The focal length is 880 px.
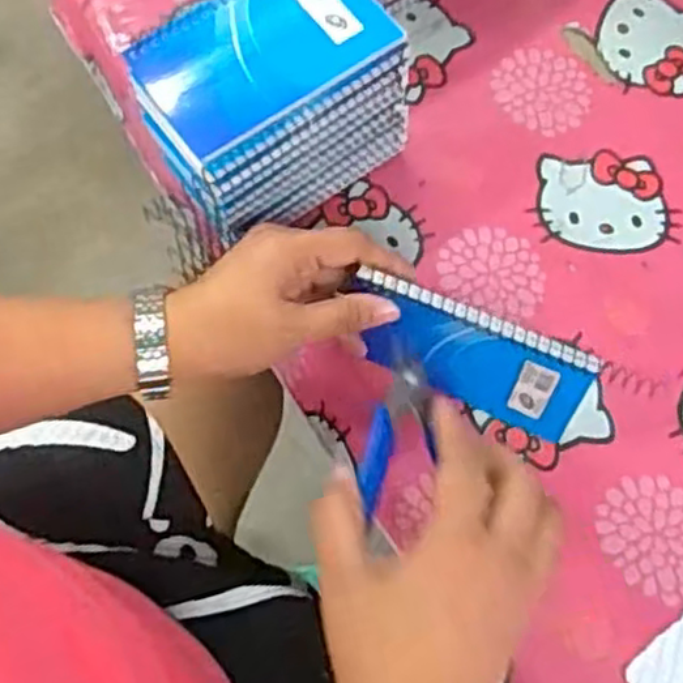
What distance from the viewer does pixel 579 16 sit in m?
0.587

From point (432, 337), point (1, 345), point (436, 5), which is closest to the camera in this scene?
point (1, 345)

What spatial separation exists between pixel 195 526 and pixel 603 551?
0.831 ft

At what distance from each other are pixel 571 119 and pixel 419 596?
0.342 metres

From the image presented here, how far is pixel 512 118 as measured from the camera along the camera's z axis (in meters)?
0.573

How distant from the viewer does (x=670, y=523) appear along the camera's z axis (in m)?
0.497

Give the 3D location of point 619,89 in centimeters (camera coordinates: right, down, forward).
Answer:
(18.8, -17.1, 57.6)

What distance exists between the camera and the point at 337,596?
38.2cm

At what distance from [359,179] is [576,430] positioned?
20.2cm

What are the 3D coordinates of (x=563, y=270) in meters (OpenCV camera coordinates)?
(0.138, -0.045, 0.541)

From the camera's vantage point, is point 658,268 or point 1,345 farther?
point 658,268

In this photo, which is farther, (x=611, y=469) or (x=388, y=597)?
(x=611, y=469)

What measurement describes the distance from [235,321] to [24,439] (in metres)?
0.208

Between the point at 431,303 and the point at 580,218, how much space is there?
0.157 m

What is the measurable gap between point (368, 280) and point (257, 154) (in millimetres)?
89

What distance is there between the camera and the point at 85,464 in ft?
1.861

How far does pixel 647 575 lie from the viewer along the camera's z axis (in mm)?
490

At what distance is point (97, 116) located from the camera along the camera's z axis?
1314 mm

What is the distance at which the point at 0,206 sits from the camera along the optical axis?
54.05 inches

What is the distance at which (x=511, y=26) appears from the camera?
1.928 ft

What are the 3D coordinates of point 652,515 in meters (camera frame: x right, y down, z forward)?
(0.172, 0.094, 0.498)

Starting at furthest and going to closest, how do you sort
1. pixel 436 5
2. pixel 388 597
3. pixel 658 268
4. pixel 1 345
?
pixel 436 5 → pixel 658 268 → pixel 1 345 → pixel 388 597
